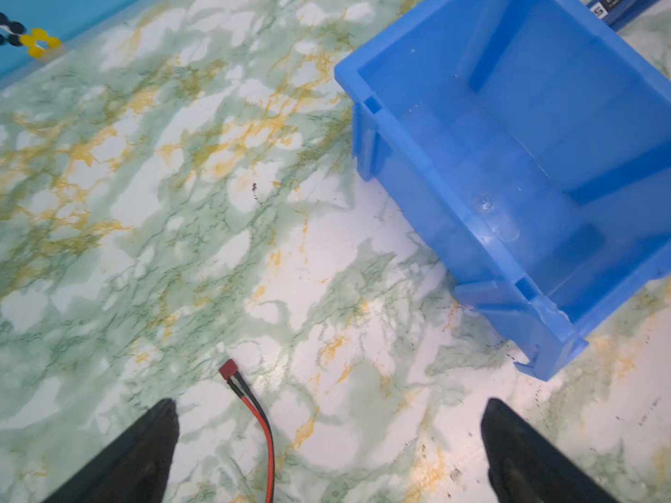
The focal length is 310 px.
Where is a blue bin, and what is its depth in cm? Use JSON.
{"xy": [563, 175], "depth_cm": 27.9}
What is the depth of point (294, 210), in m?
0.305
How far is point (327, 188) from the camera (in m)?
0.307
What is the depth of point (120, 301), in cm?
30.1
